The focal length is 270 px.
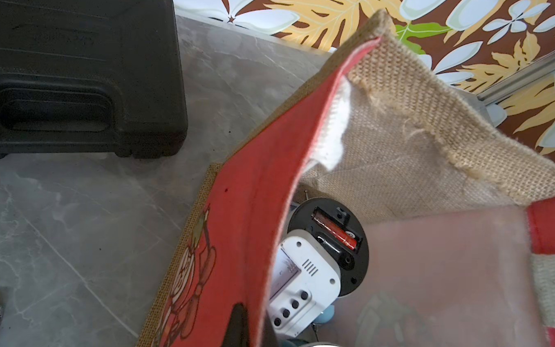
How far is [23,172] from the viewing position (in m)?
0.240

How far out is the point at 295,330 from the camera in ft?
0.713

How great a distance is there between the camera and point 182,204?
0.306 meters

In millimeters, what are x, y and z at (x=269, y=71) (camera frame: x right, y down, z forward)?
(-15, -155, 442)

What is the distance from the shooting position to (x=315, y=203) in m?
0.274

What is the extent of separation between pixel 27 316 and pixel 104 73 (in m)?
0.210

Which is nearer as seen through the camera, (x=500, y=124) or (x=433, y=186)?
(x=433, y=186)

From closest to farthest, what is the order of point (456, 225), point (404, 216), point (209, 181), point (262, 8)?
point (456, 225) < point (404, 216) < point (209, 181) < point (262, 8)

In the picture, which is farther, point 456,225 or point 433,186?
point 456,225

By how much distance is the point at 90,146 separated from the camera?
0.251m

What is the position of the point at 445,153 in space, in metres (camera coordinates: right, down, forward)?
(0.097, -0.011, 0.172)

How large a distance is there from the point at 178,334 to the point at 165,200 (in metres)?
0.188

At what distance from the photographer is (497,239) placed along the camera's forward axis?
0.704 ft

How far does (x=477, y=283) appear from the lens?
0.717ft

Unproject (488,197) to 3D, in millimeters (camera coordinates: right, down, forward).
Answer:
(141, 15, 204)

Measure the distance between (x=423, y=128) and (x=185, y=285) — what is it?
16.0cm

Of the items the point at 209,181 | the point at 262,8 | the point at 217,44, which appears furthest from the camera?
the point at 262,8

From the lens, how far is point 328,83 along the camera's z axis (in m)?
0.102

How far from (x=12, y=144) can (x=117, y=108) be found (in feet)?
0.293

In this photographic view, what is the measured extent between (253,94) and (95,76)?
0.719ft

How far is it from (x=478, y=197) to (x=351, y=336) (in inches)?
6.50

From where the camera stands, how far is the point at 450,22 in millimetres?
550

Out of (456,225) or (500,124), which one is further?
(500,124)
